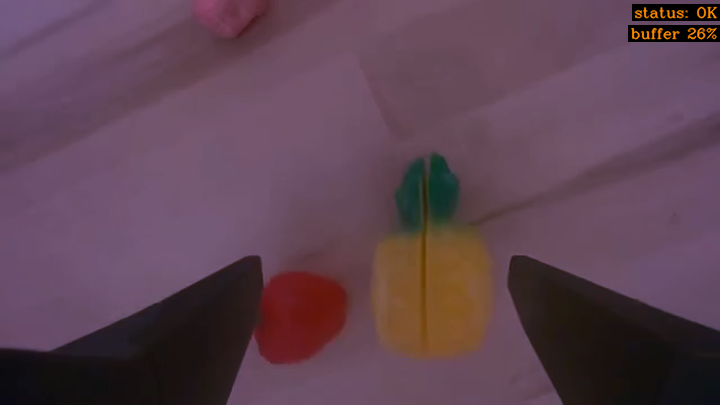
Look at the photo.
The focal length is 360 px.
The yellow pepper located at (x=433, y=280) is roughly 4.4 centimeters across.
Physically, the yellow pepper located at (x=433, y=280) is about 8.0 centimeters in length.
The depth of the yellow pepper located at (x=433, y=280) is 13.1 centimeters.
